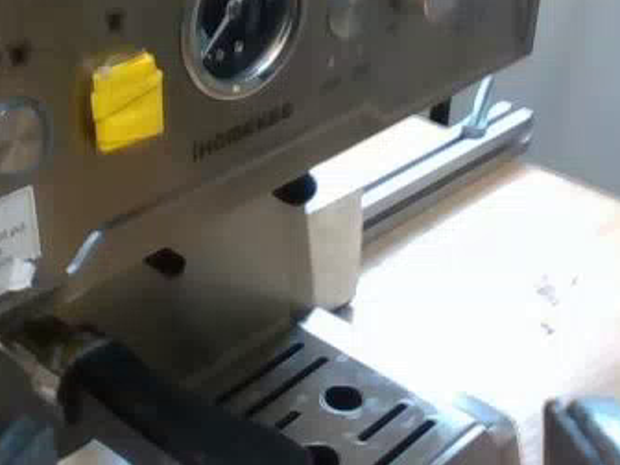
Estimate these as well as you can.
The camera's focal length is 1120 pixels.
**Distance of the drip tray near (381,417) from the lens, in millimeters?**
about 496 millimeters

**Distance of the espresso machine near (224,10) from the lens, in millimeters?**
about 286 millimeters

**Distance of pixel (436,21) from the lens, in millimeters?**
about 354 millimeters

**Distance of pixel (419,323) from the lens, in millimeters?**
about 652 millimeters

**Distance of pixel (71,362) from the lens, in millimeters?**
about 297 millimeters

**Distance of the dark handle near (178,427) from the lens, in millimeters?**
about 277 millimeters

